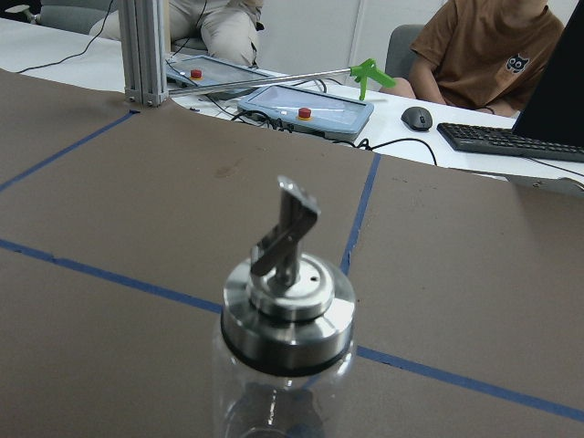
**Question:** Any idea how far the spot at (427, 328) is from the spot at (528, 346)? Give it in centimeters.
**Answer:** Close to 9.0 cm.

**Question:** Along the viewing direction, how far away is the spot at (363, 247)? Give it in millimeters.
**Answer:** Roughly 467 mm from the viewpoint.

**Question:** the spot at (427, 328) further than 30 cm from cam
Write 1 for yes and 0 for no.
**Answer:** 1

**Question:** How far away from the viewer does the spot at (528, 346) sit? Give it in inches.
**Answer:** Around 14.7 in.

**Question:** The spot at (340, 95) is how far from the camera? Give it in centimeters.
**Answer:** Somewhere near 121.3 cm.

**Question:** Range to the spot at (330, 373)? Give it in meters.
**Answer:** About 0.159 m.

